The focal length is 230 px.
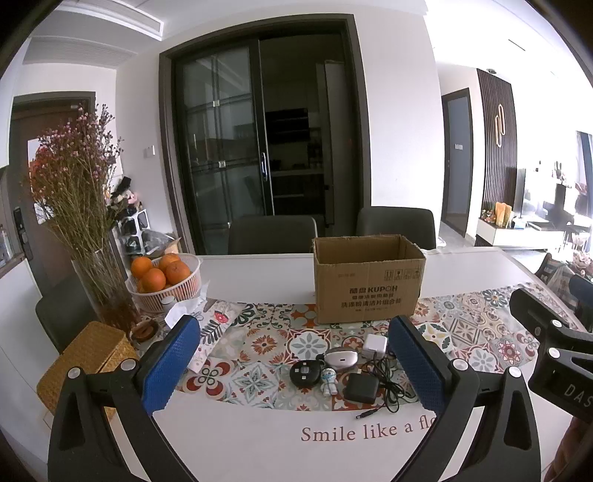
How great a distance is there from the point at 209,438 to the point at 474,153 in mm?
3384

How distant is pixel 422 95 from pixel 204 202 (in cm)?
192.5

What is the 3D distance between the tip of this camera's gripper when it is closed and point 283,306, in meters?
0.45

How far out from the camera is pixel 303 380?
1.109 feet

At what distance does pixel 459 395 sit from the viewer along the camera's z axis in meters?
0.05

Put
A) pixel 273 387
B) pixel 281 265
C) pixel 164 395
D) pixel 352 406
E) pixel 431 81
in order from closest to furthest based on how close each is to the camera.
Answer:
pixel 164 395
pixel 352 406
pixel 273 387
pixel 281 265
pixel 431 81

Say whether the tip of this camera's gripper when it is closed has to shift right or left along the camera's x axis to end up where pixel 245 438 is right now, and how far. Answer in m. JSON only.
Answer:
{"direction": "left", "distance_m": 0.073}

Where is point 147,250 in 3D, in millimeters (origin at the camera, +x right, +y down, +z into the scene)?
(-1254, -19, 1662)

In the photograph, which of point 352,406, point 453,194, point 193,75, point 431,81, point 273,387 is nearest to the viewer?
point 352,406

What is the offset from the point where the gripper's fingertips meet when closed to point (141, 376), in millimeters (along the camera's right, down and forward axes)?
(-56, 11, -70)

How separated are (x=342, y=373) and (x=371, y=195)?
137.9 centimetres

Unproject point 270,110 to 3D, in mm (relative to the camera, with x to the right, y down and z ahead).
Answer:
(-192, -1132, 1566)

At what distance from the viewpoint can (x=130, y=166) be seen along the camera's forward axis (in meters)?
1.55

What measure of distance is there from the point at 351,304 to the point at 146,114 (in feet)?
6.75

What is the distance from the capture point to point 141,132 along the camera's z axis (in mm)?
1422

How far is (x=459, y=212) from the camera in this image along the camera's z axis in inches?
117.42

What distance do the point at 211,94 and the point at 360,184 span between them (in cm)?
136.1

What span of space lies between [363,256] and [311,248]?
323mm

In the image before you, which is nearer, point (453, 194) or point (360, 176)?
point (360, 176)

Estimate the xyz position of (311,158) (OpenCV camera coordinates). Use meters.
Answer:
(0.141, -0.753, 1.730)

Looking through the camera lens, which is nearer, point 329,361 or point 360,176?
point 329,361

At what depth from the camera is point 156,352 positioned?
75 millimetres

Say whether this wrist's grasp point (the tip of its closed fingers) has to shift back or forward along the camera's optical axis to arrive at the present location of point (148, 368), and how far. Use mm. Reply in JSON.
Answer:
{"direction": "back", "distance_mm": 65}

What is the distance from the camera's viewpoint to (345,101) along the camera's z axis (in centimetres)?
142.3

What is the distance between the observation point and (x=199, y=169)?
1.66 metres

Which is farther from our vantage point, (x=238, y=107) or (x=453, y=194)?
(x=453, y=194)

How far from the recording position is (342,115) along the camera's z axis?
1.48 metres
